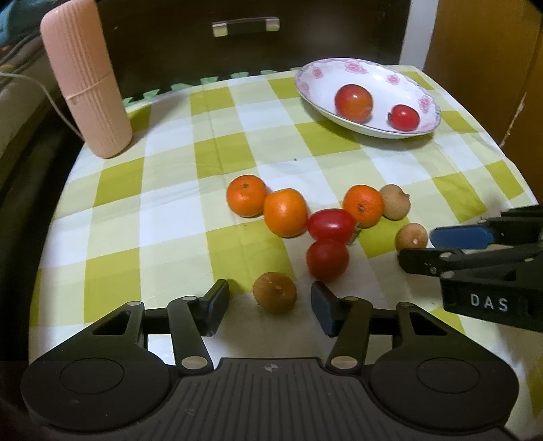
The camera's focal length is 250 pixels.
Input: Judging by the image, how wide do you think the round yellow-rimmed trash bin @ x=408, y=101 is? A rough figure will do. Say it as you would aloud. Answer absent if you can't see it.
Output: absent
